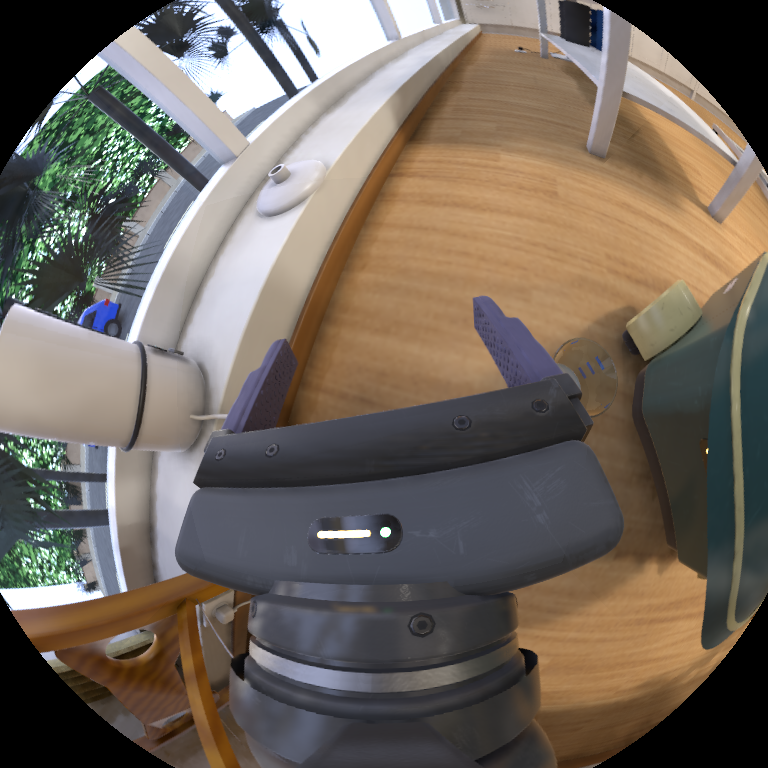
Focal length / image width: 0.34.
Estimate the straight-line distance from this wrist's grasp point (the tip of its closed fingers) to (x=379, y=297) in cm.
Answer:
30.2

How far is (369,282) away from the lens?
440mm

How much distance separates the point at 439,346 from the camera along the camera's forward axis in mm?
384

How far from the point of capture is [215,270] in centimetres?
36.9

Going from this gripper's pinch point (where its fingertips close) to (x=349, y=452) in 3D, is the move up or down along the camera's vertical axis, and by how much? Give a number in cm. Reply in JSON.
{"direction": "down", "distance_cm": 4.7}

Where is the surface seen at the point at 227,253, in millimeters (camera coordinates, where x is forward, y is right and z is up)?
(368, -276, 230)

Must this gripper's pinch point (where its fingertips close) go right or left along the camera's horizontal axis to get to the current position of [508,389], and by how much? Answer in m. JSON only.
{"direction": "right", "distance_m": 0.035}

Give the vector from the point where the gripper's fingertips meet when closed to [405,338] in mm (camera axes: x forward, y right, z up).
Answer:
(253, 36, 39)

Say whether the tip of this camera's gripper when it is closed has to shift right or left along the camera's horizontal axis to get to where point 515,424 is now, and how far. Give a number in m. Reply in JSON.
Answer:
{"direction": "right", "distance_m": 0.033}

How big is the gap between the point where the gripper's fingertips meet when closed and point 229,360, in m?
0.259

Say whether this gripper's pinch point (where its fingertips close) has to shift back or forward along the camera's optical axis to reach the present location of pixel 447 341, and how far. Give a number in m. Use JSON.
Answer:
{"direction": "forward", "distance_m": 0.232}

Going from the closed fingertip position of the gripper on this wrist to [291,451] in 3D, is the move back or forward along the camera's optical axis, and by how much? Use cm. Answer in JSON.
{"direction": "back", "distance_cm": 8.5}

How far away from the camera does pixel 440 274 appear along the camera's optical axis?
40.4cm

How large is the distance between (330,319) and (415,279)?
163 mm

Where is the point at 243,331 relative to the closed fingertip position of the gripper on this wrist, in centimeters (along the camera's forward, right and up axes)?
(16.3, -18.4, 3.9)

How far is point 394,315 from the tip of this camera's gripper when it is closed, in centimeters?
27.7

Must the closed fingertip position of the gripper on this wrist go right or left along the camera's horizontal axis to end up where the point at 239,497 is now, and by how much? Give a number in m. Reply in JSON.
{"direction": "left", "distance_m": 0.034}

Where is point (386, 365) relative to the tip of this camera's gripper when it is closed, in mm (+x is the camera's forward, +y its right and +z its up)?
(254, 7, -3)

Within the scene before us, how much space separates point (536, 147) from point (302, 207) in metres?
0.607

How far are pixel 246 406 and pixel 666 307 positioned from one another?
41.5 centimetres
